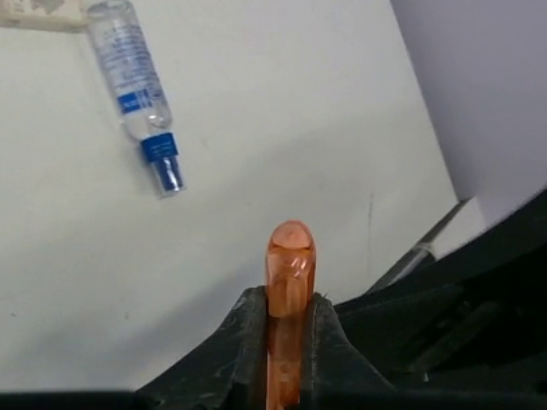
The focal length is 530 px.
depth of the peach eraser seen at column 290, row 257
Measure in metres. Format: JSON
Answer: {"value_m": 0.128}
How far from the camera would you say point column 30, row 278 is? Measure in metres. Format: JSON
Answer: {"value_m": 0.307}
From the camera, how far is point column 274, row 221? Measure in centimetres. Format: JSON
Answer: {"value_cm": 46.6}
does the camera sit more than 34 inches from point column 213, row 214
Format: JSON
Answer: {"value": false}
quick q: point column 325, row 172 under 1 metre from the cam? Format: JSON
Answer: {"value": true}
